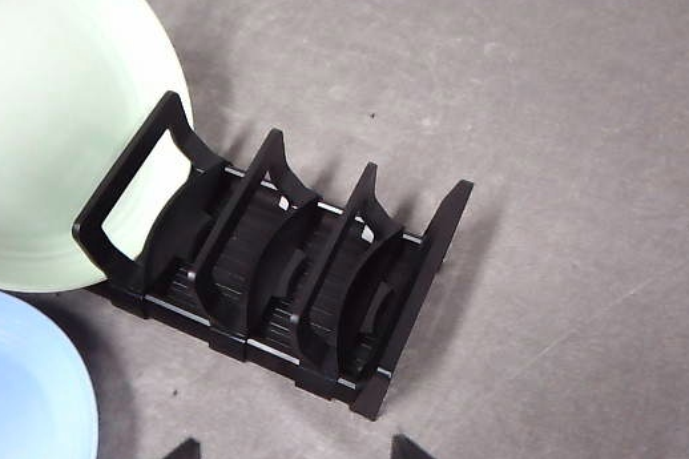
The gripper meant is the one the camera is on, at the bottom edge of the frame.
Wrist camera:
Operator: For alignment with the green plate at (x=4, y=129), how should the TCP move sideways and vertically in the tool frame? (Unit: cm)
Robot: 16.1 cm to the left and 4.6 cm up
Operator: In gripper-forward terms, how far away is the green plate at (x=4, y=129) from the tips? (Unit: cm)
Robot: ~24.7 cm
